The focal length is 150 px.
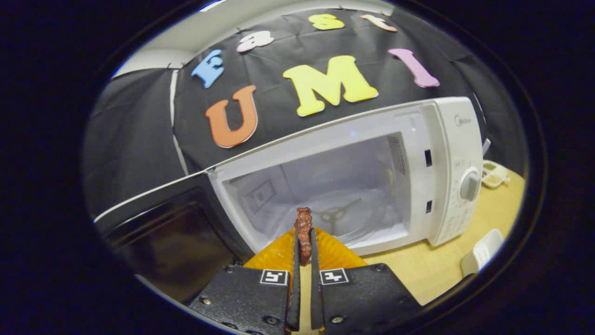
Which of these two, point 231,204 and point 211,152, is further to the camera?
point 211,152

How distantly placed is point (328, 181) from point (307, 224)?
1.041 feet

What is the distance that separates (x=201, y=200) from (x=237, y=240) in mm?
110

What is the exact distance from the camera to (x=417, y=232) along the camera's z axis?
0.555ft

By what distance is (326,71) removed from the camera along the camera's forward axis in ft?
1.654

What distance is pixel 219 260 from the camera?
0.187 metres

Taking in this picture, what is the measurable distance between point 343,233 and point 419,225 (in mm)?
147

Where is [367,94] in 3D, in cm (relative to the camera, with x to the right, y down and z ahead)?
(27.7, -34.8, 48.5)

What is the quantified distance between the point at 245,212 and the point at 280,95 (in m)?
0.538

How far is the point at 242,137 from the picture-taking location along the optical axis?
59.8 centimetres

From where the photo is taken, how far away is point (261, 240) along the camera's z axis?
0.277 metres

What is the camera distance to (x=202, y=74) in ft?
1.756

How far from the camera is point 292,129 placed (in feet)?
1.889

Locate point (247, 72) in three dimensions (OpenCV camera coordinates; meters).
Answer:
(-0.258, -0.550, 0.551)

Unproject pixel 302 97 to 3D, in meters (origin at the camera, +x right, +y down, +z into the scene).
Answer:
(0.014, -0.343, 0.546)

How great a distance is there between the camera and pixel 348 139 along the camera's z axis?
0.537ft

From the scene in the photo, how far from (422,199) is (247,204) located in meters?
0.326

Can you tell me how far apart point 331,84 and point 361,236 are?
61.0 centimetres

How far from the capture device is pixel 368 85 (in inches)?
18.66

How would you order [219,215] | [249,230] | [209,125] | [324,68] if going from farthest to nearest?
[209,125] > [324,68] > [249,230] > [219,215]

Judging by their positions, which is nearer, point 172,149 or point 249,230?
point 249,230

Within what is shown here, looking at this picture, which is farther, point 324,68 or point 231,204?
point 324,68

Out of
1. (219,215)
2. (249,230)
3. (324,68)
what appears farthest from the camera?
(324,68)
